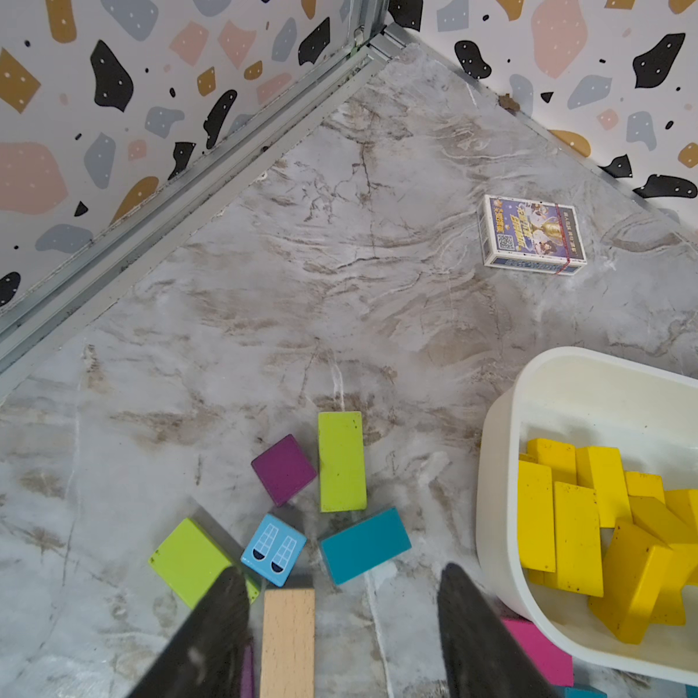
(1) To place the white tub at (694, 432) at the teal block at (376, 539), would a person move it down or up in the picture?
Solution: down
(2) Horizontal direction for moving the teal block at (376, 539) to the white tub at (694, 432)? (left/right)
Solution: right
